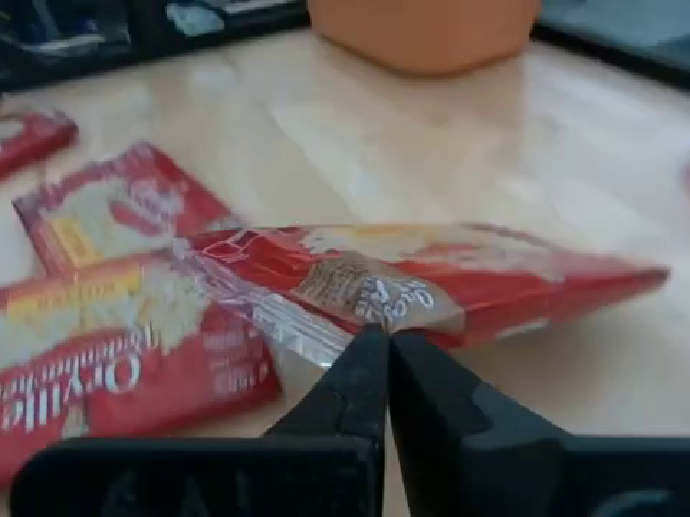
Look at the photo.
> Figure out the depth difference between the spot at [29, 231] and the closer spot at [590, 378]
9.0 centimetres
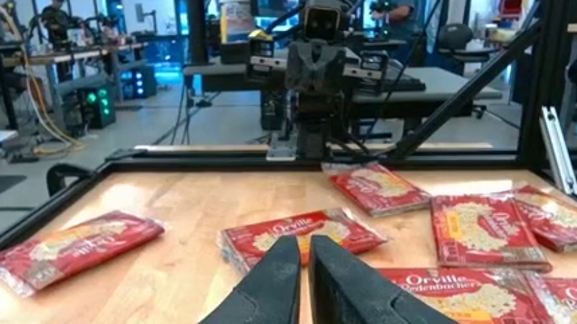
> Figure out the depth difference between the spot at [100, 85] and the closer spot at [250, 254]
432.9 centimetres
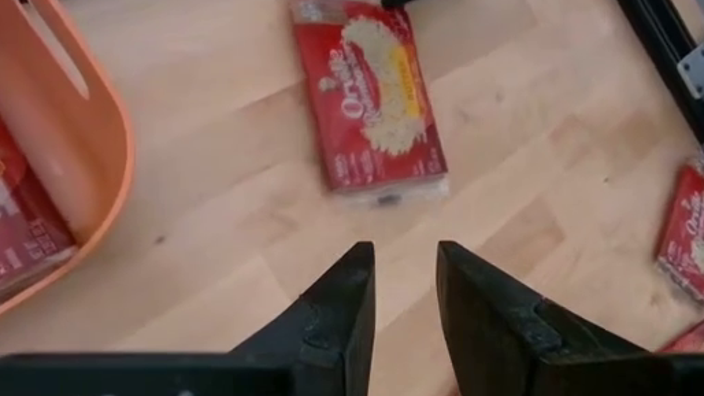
> Figure out the depth difference between the spot at [243, 321] and the closer spot at [321, 293]
20.7 centimetres
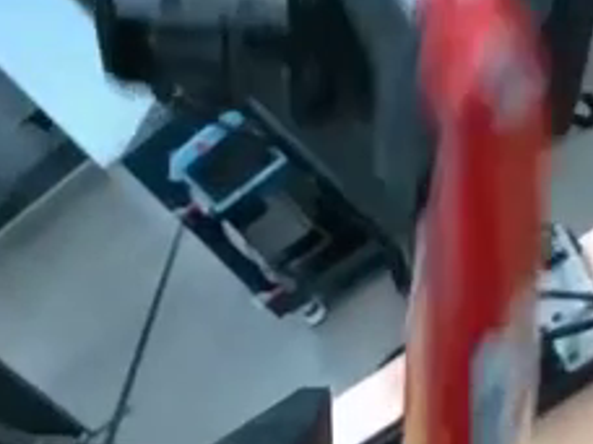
> Figure out the depth difference between the spot at [11, 110] and the closer spot at [167, 375]
159.9 centimetres
